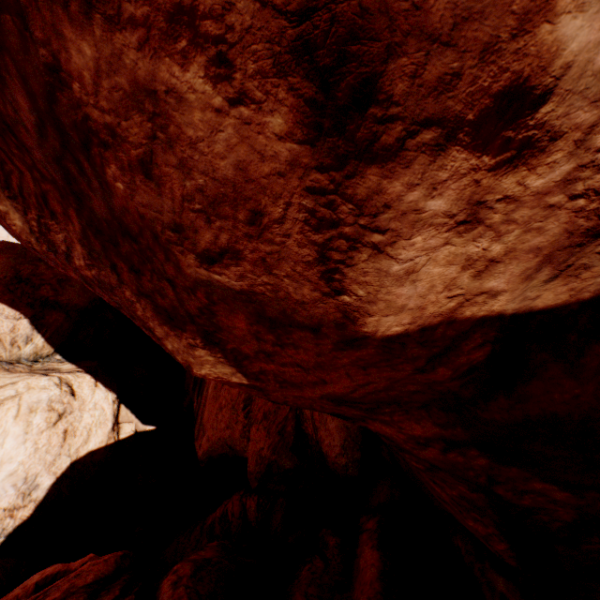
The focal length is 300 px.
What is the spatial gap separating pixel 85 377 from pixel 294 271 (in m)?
10.1

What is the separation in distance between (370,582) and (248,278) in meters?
4.89

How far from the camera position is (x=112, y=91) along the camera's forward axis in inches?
47.4

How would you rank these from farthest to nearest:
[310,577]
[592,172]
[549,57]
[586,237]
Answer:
[310,577], [586,237], [592,172], [549,57]

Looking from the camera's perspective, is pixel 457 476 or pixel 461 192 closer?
pixel 461 192

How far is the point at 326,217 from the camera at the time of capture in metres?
1.19

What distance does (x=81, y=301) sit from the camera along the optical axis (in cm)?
1048

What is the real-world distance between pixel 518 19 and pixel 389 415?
2.46 meters

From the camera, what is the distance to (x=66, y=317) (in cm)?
1005

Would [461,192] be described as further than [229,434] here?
No

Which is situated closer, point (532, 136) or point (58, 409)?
point (532, 136)

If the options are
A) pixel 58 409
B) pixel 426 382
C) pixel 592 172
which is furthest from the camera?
pixel 58 409

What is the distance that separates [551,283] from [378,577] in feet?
15.9

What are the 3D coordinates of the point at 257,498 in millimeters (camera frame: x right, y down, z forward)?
(-1056, 4908, 7426)

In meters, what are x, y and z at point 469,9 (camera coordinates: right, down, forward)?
(0.42, -0.72, 0.74)

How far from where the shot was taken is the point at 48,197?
2.23 m

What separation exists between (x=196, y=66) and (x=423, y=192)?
0.87 meters

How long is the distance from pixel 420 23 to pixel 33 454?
1028 cm

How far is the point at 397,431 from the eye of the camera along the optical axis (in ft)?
9.11

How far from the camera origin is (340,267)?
51.3 inches

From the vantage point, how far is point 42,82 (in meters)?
1.37

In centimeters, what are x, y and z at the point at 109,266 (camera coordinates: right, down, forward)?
(-153, -27, 241)

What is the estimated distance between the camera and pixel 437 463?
2.73 m
